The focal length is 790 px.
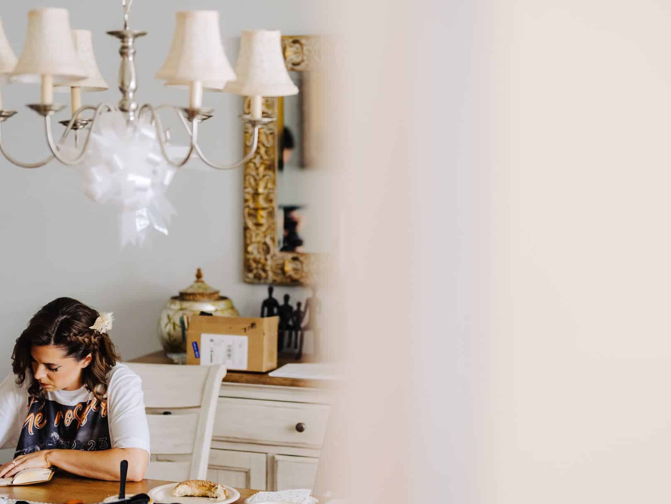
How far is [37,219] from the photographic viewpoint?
3253 millimetres

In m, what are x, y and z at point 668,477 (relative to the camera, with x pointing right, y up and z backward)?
(0.10, -0.07, -0.25)

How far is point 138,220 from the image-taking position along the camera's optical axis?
1554 millimetres

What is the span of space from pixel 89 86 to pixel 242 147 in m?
1.42

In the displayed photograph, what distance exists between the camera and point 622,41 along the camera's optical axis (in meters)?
0.25

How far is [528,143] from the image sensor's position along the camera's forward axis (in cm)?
26

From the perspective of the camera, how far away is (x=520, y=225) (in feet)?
0.88

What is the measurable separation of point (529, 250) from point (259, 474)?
2.36 m

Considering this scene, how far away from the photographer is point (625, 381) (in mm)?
253

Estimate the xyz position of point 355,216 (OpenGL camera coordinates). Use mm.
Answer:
(7, 13, -290)

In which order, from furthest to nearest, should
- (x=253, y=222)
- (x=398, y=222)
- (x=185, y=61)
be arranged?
(x=253, y=222)
(x=185, y=61)
(x=398, y=222)

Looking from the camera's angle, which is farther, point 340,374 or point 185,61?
point 185,61

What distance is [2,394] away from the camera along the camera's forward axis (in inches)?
79.9

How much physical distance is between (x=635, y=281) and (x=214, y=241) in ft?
9.39

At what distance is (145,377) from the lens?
2095 mm

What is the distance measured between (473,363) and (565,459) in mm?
43

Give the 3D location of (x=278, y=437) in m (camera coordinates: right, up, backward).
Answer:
(-0.18, -0.58, -2.48)

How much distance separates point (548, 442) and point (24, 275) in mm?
3319

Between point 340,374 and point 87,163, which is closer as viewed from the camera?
point 340,374

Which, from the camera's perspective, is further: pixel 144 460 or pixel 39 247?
pixel 39 247

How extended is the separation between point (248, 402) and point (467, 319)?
2.30 m

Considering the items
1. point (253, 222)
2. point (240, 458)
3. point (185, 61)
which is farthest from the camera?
point (253, 222)

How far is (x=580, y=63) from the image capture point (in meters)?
0.26
